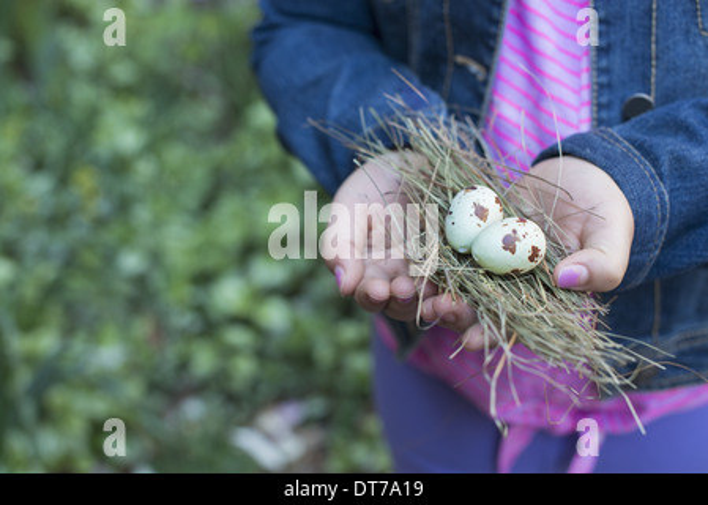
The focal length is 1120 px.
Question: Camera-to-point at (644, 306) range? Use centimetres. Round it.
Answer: about 53 cm

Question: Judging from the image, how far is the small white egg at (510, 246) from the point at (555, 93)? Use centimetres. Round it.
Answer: about 8 cm

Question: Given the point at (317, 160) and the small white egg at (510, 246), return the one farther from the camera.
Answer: the point at (317, 160)

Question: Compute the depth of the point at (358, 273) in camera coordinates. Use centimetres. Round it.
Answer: about 49 cm

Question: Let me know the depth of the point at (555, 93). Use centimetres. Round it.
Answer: about 51 cm

